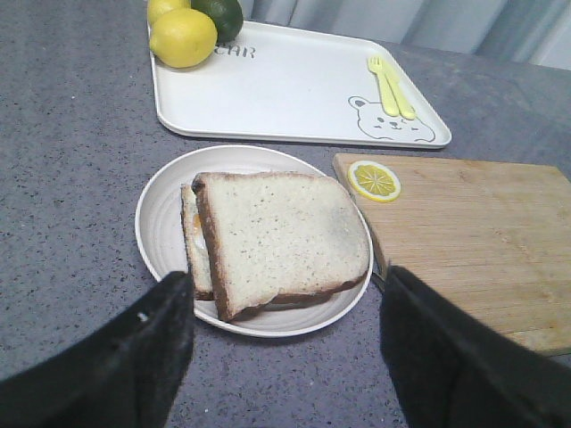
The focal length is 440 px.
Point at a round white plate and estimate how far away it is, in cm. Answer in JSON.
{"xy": [156, 222], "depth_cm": 35.5}
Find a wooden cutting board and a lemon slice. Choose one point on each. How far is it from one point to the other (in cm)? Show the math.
Wooden cutting board: at (463, 232), depth ≈ 44.0 cm
Lemon slice: at (374, 180), depth ≈ 45.4 cm
Gap in the image plane ≈ 10.1 cm
Depth gap = 45.4 − 44.0 = 1.4 cm
Straight-line distance = √(gap in the image plane² + depth gap²) = √(10.1² + 1.4²) = 10.2 cm
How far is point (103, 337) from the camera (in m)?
0.079
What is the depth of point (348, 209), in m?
0.380
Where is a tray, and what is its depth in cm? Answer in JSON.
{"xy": [294, 89], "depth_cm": 56.5}
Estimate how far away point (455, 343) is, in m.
0.079
